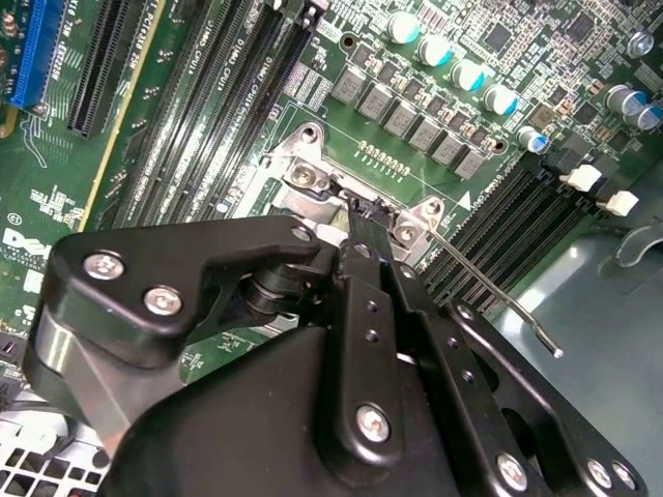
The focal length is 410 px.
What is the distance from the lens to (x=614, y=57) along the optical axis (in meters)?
0.135

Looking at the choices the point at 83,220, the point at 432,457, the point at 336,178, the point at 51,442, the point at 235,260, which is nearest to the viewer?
the point at 432,457

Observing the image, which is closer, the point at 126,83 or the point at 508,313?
the point at 126,83

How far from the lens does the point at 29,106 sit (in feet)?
0.450

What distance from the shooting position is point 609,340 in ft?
0.484

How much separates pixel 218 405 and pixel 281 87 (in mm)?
107

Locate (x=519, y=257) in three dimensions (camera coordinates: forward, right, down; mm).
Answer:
(173, 80, 5)

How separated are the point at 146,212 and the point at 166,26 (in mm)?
72

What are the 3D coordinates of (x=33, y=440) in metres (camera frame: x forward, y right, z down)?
(0.244, -0.178, 0.117)

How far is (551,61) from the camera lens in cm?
13.5

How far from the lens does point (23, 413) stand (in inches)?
9.39

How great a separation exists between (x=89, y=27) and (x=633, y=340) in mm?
206

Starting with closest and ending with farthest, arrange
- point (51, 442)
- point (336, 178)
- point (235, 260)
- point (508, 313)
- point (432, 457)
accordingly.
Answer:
1. point (432, 457)
2. point (235, 260)
3. point (336, 178)
4. point (508, 313)
5. point (51, 442)

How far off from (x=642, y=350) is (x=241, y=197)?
15.0 cm

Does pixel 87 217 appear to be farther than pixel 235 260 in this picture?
Yes

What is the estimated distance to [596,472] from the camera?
0.080 meters

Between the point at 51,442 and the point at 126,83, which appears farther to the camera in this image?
the point at 51,442

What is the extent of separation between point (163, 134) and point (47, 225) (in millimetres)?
65

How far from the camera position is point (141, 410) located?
62mm

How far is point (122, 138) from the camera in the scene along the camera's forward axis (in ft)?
0.382

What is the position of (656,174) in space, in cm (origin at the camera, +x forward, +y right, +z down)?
(15.5, 12.5, -2.8)

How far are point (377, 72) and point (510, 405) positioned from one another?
10.6 centimetres

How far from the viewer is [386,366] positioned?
0.255ft
